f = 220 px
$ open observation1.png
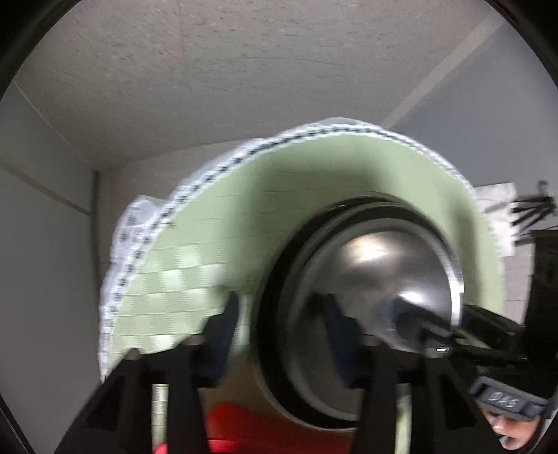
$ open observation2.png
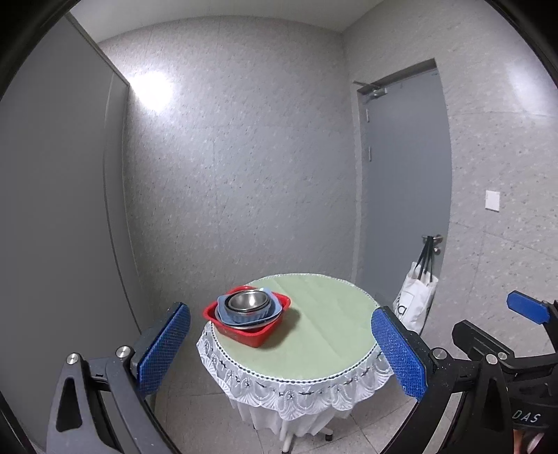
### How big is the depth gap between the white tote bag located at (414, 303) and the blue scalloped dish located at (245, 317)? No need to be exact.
22 inches

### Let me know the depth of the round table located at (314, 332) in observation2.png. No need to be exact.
28 inches

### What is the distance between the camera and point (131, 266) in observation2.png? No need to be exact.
59 inches

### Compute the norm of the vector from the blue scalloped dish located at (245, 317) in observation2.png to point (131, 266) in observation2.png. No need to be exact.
55 inches

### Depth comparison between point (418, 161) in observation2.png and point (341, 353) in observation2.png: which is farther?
point (418, 161) in observation2.png

